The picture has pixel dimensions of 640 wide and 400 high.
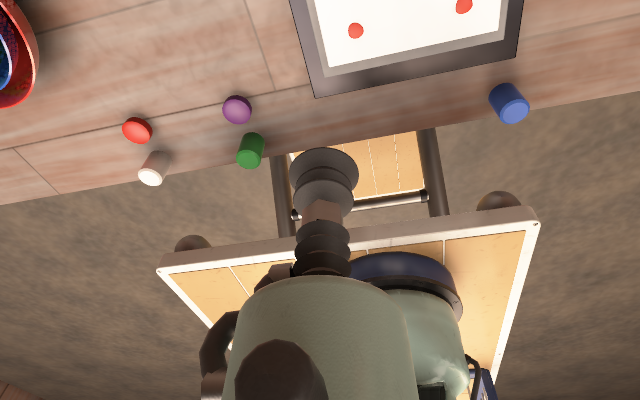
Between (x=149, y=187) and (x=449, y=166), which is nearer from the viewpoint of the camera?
(x=449, y=166)

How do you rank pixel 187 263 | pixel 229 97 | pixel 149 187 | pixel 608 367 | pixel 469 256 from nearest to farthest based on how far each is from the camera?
pixel 469 256 < pixel 187 263 < pixel 229 97 < pixel 149 187 < pixel 608 367

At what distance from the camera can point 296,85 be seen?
47.6cm

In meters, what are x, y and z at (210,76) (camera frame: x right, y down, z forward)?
(-0.147, -0.166, 0.471)

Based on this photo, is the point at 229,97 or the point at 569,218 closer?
the point at 229,97

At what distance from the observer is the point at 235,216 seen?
1.805m

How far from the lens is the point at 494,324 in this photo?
0.532 meters

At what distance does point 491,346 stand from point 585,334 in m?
2.723

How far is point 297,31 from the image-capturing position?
0.423 metres

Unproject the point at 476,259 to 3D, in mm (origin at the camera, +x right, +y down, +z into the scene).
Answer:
(188, 72, 422)

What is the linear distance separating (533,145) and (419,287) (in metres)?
1.352

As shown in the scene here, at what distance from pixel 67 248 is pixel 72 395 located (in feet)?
9.703

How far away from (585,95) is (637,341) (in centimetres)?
321.7

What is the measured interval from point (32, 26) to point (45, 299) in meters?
2.703

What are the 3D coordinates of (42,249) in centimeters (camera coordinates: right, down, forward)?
(-161.9, 28.9, 204.4)

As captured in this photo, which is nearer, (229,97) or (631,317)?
(229,97)

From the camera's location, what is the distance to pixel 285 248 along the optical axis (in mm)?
428

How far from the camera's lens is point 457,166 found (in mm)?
1543

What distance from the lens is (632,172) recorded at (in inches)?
60.66

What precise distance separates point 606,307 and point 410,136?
6.923ft

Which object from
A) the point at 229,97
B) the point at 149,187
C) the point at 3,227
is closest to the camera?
the point at 229,97

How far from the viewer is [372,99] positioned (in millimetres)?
488

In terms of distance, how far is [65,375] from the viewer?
3.470 meters
